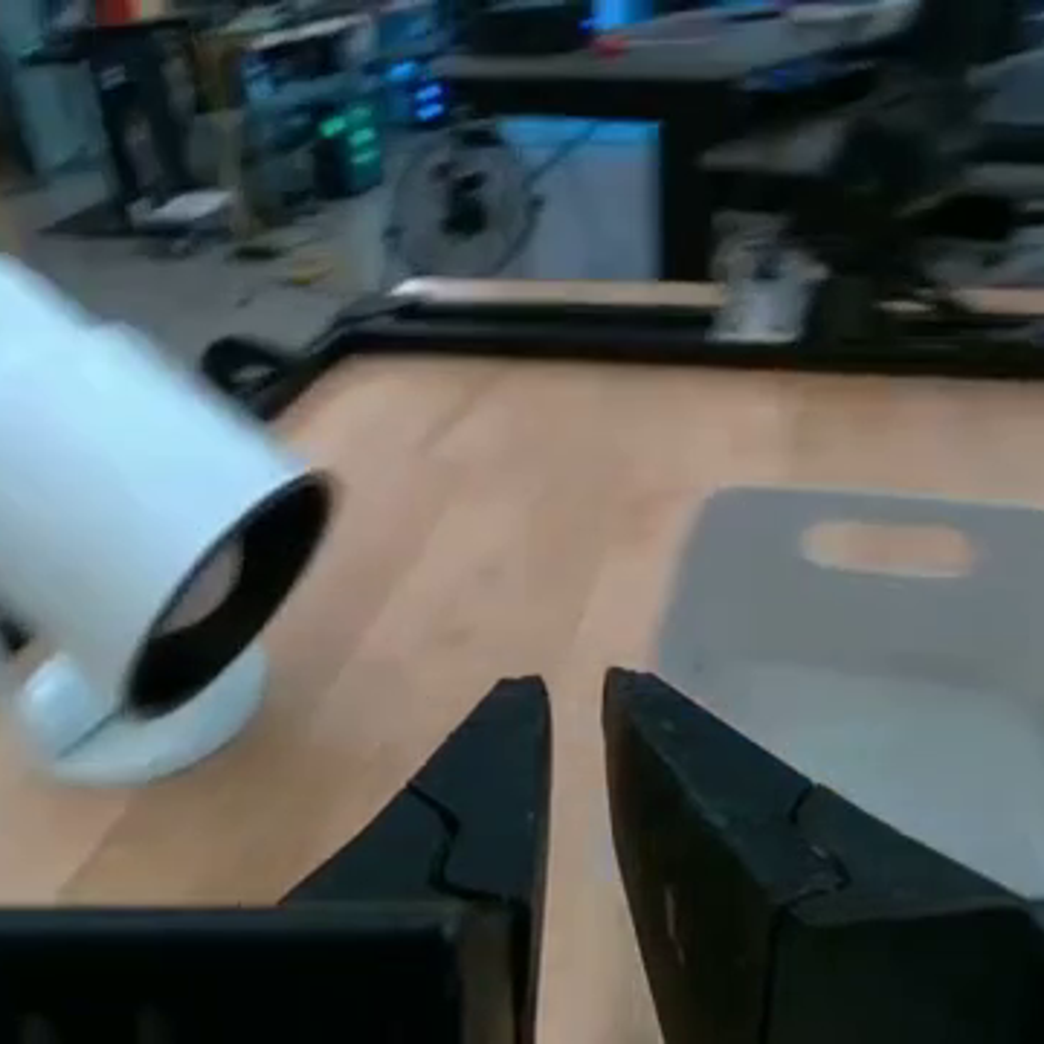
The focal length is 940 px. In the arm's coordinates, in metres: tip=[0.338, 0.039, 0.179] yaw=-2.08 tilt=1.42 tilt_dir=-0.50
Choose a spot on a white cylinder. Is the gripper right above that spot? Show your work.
White cylinder: pixel (82, 523)
Spot straight below the gripper: below the picture
Gap right in the picture ≈ -0.140 m
Gap up in the picture ≈ 0.174 m
Picture right, in the arm's axes = (cos(yaw), sin(yaw)) = (cos(-2.08), sin(-2.08)) = (-0.487, -0.873)
Picture up, in the arm's axes = (-sin(yaw), cos(yaw)) = (0.873, -0.487)
Move = gap right × picture right + gap up × picture up = -0.140 × (-0.487, -0.873) + 0.174 × (0.873, -0.487) = (0.220, 0.037) m
Target = tip + move = (0.338, 0.039) + (0.220, 0.037) = (0.558, 0.076) m
Length of the move = √(0.220² + 0.037²) = 0.223 m
Lined up (within 0.02 m)? 0.223 ≥ 0.02, so no
